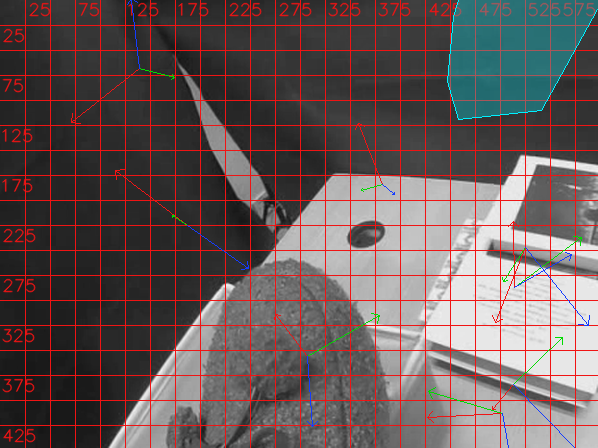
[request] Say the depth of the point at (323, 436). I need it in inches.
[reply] Somewhere near 4.2 in.
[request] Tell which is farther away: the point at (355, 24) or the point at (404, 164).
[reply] The point at (404, 164), it's more distant.
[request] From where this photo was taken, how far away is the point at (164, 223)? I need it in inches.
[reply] Roughly 33.0 in from the viewpoint.
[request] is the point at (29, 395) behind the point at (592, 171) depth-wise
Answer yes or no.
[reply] yes
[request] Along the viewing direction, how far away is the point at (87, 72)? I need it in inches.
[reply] Its depth is about 25.7 in.
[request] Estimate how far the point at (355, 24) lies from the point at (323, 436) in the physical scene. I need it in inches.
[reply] About 23.8 in apart.
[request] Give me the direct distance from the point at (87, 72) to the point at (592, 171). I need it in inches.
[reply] They're about 31.5 in apart.
